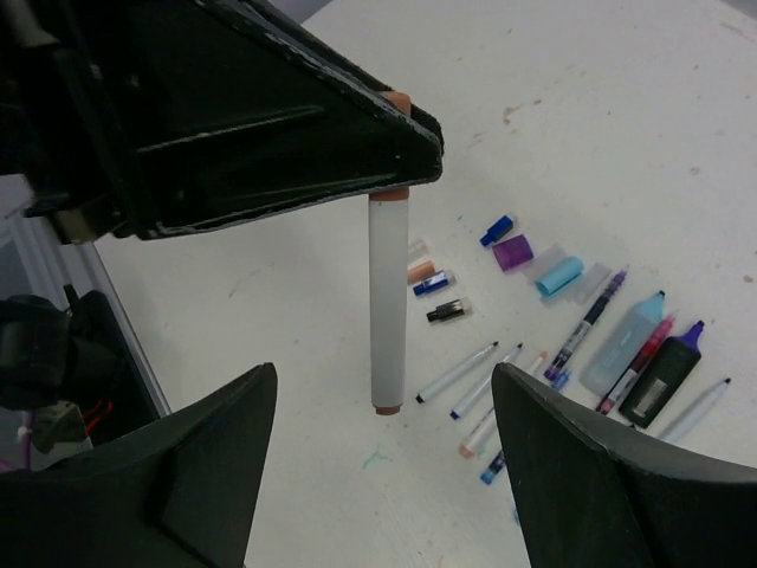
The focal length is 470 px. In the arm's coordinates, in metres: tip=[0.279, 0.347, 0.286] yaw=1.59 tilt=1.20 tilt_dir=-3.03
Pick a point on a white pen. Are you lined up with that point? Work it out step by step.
White pen: pixel (387, 296)
Spot straight below the gripper: (393, 355)
Error right in the picture ≈ 0.002 m
Error up in the picture ≈ 0.016 m
Picture right, in the arm's axes = (cos(yaw), sin(yaw)) = (cos(1.59), sin(1.59)) = (-0.019, 1.000)
Picture up, in the arm's axes = (-sin(yaw), cos(yaw)) = (-1.000, -0.019)
Move = error right × picture right + error up × picture up = 0.002 × (-0.019, 1.000) + 0.016 × (-1.000, -0.019) = (-0.016, 0.002) m
Goal = tip + move = (0.279, 0.347) + (-0.016, 0.002) = (0.263, 0.349) m
Length of the move = √((-0.016)² + 0.002²) = 0.016 m
Lined up (within 0.02 m)? 0.016 < 0.02, so yes
